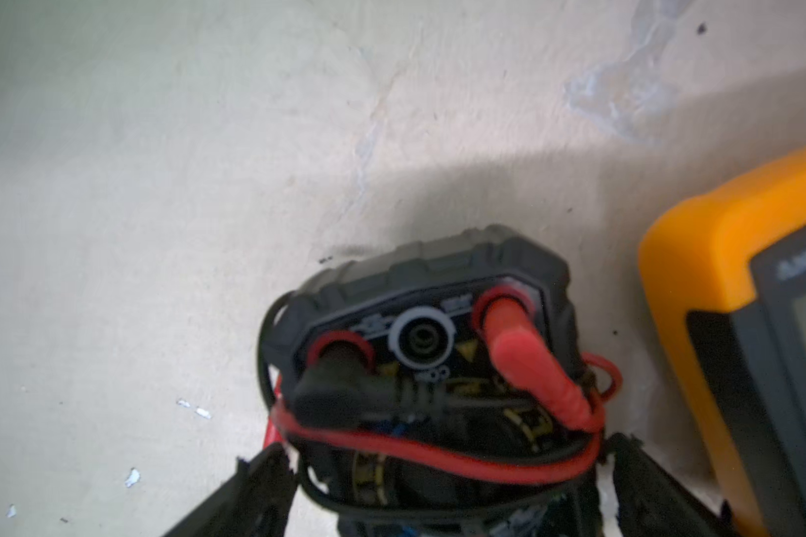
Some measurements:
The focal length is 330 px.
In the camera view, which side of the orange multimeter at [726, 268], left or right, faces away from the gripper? right
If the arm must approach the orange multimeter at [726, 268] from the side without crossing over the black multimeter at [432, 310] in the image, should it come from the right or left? right
